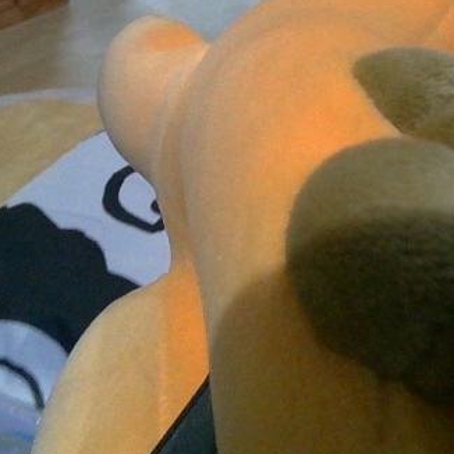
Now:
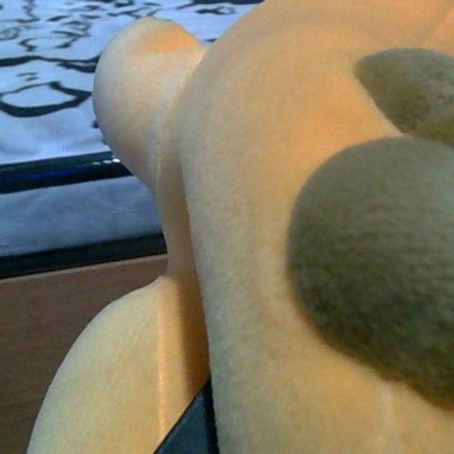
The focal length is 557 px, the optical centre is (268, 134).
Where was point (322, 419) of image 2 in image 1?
moved
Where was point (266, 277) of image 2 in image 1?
moved
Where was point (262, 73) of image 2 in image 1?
moved
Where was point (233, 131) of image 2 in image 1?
moved
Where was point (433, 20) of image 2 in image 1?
moved
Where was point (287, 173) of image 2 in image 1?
moved
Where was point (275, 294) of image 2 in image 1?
moved
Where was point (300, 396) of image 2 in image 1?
moved
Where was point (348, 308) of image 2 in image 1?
on the gripper
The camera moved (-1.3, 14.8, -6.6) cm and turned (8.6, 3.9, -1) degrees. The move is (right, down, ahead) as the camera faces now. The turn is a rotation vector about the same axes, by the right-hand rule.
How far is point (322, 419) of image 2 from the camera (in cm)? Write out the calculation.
In image 1: it moved, so can't triangulate
Depth by eye ≈ 5.1 cm
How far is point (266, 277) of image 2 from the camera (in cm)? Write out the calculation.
In image 1: it moved, so can't triangulate
Depth by eye ≈ 5.8 cm
